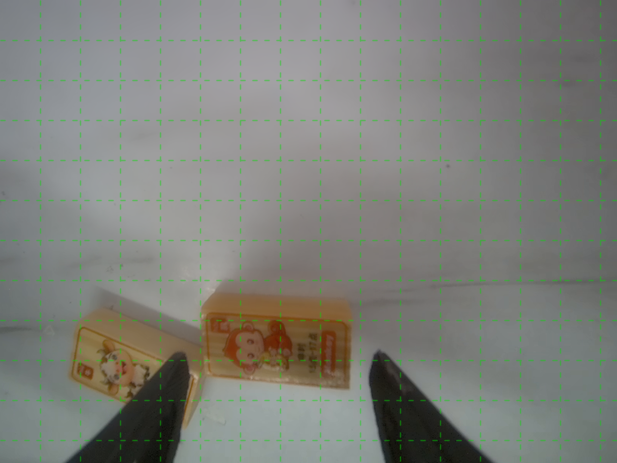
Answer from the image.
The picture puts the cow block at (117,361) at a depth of 0.11 meters.
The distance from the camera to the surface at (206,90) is 0.10 meters.
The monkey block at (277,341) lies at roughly 0.10 meters from the camera.
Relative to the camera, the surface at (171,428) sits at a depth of 0.08 meters.
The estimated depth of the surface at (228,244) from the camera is 0.11 meters.
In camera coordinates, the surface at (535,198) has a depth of 0.11 meters.
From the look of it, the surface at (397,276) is 0.11 meters from the camera.
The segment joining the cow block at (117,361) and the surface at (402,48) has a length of 0.17 meters.
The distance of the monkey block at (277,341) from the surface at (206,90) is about 0.10 meters.
